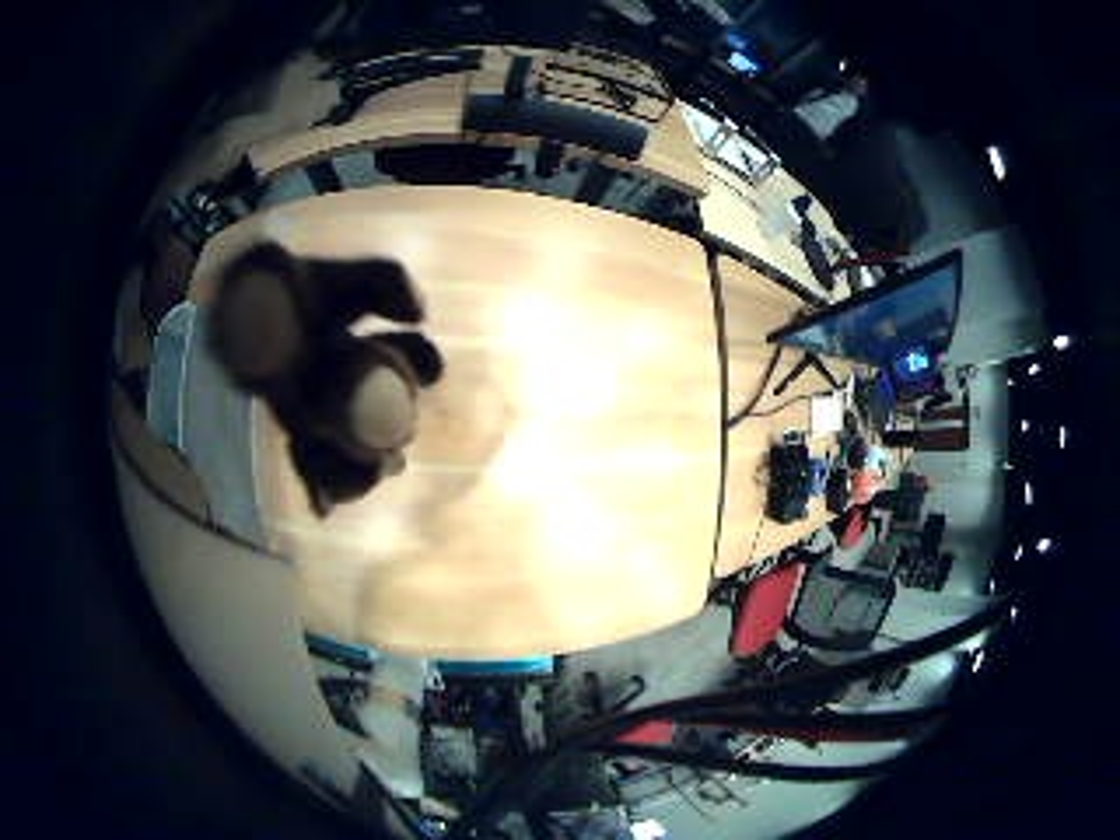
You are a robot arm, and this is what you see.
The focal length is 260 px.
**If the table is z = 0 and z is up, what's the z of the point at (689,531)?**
0.0 cm.

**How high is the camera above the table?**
34.6 cm.

